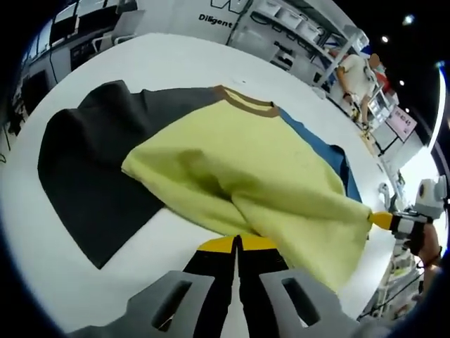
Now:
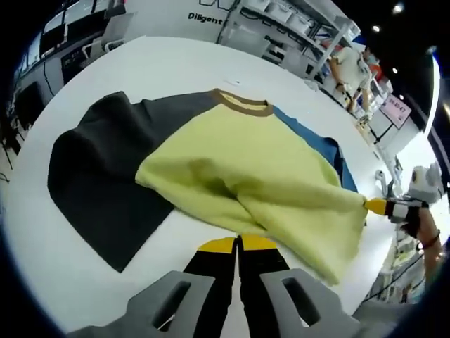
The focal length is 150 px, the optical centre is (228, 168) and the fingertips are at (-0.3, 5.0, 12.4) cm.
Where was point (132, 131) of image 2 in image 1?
[126, 118]
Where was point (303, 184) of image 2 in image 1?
[306, 190]
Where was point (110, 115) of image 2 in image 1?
[106, 101]
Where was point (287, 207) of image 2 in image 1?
[286, 213]
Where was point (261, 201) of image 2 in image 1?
[258, 204]
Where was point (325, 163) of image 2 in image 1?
[331, 170]
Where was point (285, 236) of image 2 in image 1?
[282, 244]
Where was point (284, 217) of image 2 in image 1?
[282, 224]
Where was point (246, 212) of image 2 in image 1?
[240, 215]
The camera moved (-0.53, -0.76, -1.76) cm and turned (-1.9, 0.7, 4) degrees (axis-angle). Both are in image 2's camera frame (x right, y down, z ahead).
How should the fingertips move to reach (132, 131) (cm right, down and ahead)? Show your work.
Match in image 1: (126, 118)
Lens distortion: too large to triangulate
Estimated depth ≈ 14.7 cm
Right of the camera ≈ -11.4 cm
Down from the camera ≈ -4.5 cm
Offset = (right, down, depth) − fingertips = (-11.4, -4.5, 14.7) − (-0.3, 5.0, 12.4) = (-11.1, -9.5, 2.3) cm
Between the fingers? no
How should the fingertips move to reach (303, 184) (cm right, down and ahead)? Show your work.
Match in image 1: (306, 190)
Lens distortion: small
Without the rotation = (306, 190) rotated by (1.9, -0.7, -4) degrees = (305, 179)
Shift in y = 179 − 184 = -5 px, too small to triangulate
Estimated depth ≈ 14.4 cm
Right of the camera ≈ 7.9 cm
Down from the camera ≈ 1.6 cm
Offset = (right, down, depth) − fingertips = (7.9, 1.6, 14.4) − (-0.3, 5.0, 12.4) = (8.2, -3.4, 2.0) cm
Between the fingers? no
